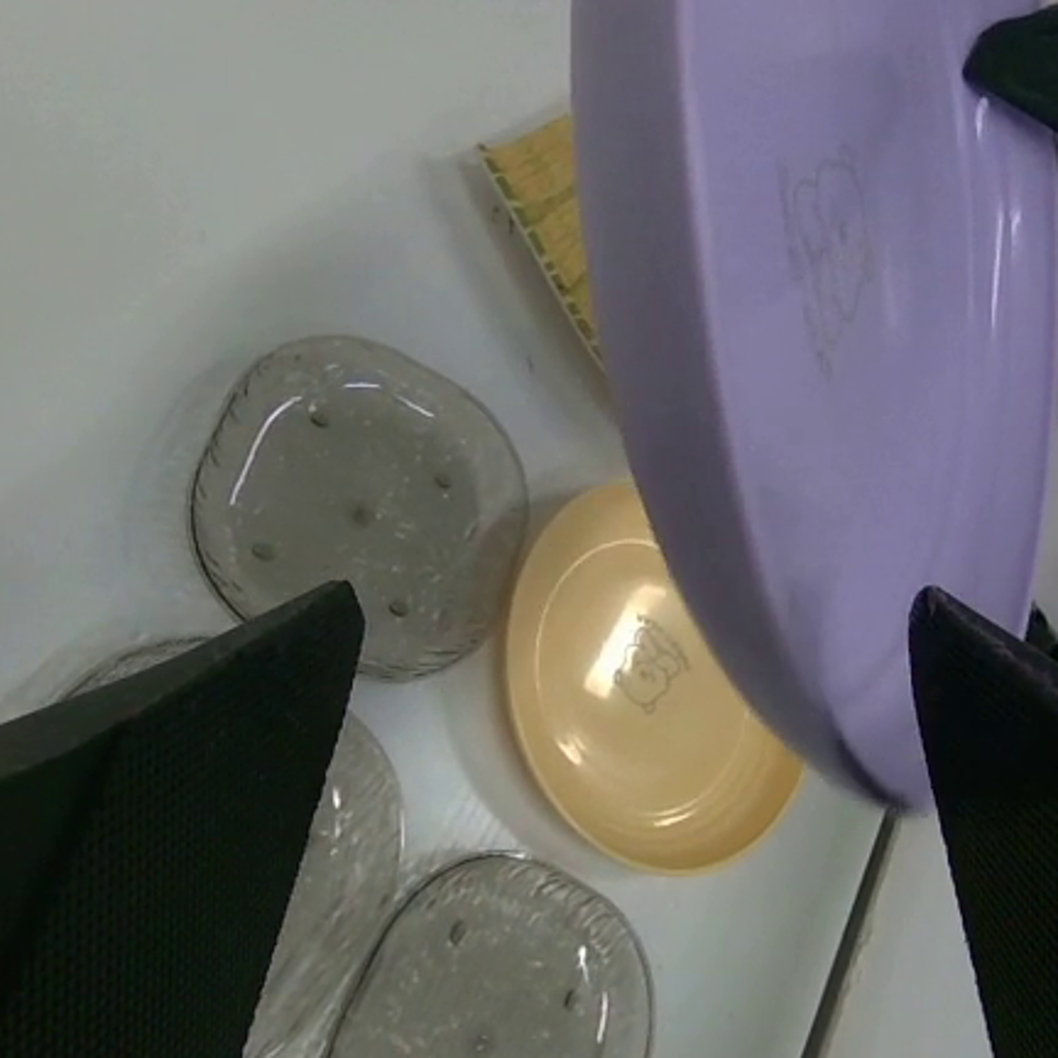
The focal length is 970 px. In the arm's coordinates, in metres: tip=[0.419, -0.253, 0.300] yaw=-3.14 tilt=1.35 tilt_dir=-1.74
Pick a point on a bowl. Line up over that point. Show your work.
Bowl: pixel (814, 314)
Spot straight below the gripper: (193, 773)
Gap right in the picture ~ 0.028 m
Gap up in the picture ~ 0.056 m
Picture right, in the arm's axes = (cos(yaw), sin(yaw)) = (cos(-3.14), sin(-3.14)) = (-1.000, -0.002)
Picture up, in the arm's axes = (-sin(yaw), cos(yaw)) = (0.002, -1.000)
Move = gap right * picture right + gap up * picture up = 0.028 * (-1.000, -0.002) + 0.056 * (0.002, -1.000) = (-0.028, -0.056) m
New position = tip + move = (0.419, -0.253) + (-0.028, -0.056) = (0.391, -0.309) m
Length of the move = sqrt((-0.028)**2 + (-0.056)**2) = 0.063 m
Lined up to begin with (within 0.02 m)? 0.063 >= 0.02, so no
